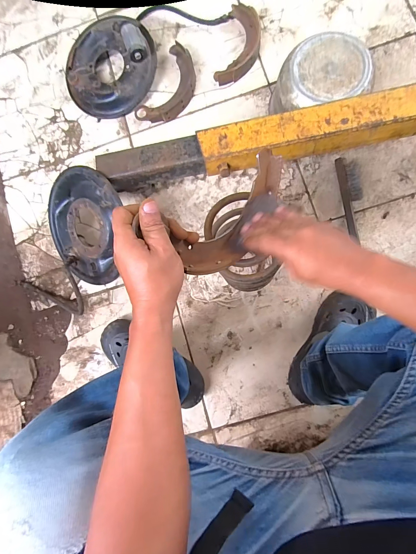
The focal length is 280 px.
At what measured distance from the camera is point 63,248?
72.9 centimetres

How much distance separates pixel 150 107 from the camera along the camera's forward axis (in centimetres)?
76.1

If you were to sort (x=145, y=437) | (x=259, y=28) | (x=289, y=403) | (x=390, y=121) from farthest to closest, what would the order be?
1. (x=259, y=28)
2. (x=289, y=403)
3. (x=390, y=121)
4. (x=145, y=437)

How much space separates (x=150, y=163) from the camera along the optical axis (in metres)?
0.585

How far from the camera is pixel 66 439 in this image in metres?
0.280

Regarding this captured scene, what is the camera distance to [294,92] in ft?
2.002

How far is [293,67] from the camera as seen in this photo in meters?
0.607

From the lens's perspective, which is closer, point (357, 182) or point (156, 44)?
point (357, 182)

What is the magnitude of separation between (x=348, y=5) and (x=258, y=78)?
297 mm

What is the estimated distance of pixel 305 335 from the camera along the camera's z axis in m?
0.670

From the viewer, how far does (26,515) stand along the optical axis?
0.229 metres

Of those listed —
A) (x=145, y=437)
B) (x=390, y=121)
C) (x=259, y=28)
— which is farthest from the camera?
(x=259, y=28)

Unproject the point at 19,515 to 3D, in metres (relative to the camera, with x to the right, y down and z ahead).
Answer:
(-0.155, 0.195, 0.229)

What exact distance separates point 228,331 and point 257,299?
0.106m

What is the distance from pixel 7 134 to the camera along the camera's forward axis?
0.818 metres

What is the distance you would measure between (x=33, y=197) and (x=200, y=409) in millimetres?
742

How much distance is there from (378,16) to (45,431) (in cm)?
111.1

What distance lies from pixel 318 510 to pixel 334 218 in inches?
23.35

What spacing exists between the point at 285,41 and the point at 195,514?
1.010m

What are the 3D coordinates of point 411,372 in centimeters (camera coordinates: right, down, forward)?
(23.0, 10.8, 31.6)

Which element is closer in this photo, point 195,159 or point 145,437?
point 145,437

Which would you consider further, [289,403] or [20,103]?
[20,103]

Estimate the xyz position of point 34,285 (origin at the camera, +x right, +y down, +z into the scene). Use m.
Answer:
(-0.478, 0.024, 0.769)
